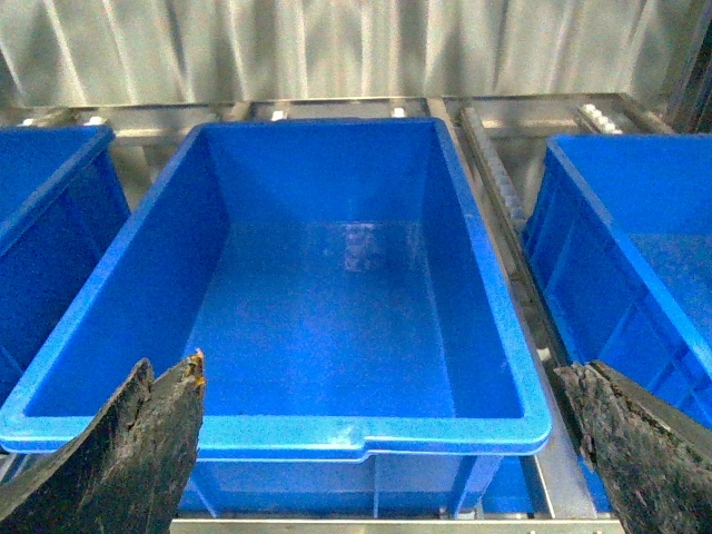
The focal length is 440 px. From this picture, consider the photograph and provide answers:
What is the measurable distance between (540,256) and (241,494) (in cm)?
47.4

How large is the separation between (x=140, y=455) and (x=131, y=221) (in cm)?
43.4

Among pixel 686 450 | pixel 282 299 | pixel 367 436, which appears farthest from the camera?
pixel 282 299

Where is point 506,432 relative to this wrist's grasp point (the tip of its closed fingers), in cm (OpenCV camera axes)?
(8.4, 7.5, 16.9)

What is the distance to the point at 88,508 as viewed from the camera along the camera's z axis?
6.6 centimetres

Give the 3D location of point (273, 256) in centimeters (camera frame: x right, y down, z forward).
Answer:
(-12.9, -2.5, 68.9)

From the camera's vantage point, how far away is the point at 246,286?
0.632 metres

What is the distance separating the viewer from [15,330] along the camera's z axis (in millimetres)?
474

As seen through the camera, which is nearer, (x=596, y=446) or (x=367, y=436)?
(x=596, y=446)

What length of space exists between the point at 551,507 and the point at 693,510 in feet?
1.054

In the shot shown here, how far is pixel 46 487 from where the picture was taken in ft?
0.208

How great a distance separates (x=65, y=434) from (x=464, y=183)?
455 millimetres

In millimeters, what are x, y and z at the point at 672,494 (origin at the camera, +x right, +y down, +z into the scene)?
(53, 37, 74)

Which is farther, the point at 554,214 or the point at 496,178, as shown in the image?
the point at 496,178

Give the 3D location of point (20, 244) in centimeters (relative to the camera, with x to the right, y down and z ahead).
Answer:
(-36.3, -3.0, 47.4)

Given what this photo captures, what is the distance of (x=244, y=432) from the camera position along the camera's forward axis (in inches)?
10.59

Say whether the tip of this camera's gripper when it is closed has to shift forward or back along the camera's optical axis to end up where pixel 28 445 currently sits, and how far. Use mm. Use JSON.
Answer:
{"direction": "forward", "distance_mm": 174}

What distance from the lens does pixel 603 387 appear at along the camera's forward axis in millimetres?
88

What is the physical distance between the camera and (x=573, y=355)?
1.632 ft

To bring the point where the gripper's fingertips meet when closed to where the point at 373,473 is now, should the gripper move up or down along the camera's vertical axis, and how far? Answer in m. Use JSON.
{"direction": "down", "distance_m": 0.126}

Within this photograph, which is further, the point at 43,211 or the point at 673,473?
the point at 43,211

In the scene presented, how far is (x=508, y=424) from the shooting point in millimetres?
274

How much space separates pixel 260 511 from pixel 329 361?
0.606 feet

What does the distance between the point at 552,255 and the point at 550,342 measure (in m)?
0.128

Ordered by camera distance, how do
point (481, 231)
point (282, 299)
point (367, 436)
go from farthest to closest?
point (282, 299)
point (481, 231)
point (367, 436)

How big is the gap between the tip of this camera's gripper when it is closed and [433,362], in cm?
43.3

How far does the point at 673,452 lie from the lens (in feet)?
0.241
